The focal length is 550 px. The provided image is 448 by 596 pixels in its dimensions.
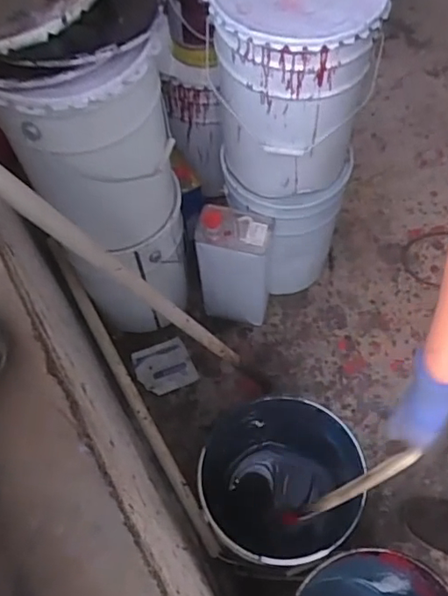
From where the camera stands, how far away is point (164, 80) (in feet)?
4.533

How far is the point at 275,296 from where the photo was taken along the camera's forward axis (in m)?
1.503

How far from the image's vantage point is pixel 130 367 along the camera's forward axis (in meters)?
1.388

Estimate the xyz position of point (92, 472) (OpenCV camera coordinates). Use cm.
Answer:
(-8.9, 11.8, 36.4)

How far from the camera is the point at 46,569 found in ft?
1.084

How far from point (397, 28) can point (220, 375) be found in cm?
140.3

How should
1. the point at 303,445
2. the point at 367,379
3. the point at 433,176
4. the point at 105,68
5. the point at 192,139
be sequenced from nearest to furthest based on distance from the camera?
the point at 105,68, the point at 303,445, the point at 367,379, the point at 192,139, the point at 433,176

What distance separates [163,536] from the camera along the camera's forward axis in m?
0.773

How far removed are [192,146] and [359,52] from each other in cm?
67.5

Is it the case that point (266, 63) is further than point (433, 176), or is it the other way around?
point (433, 176)

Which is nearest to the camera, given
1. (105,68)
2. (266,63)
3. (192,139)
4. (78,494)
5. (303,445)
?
(78,494)

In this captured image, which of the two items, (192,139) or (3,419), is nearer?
(3,419)

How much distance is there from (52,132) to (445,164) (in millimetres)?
1232

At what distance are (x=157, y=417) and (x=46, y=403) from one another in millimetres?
952

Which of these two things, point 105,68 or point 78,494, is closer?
point 78,494

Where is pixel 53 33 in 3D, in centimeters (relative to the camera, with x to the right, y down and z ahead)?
(-22.8, -35.1, 84.0)

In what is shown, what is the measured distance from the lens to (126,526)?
13.60 inches

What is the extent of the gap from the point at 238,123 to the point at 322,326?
1.932 feet

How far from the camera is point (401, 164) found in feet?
5.601

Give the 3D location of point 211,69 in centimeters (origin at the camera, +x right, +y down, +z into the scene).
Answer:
(-2.4, -52.2, 140.5)

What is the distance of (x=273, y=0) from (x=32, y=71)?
16.14 inches

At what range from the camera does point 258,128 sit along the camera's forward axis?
3.538 feet

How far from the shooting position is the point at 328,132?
1.068 metres
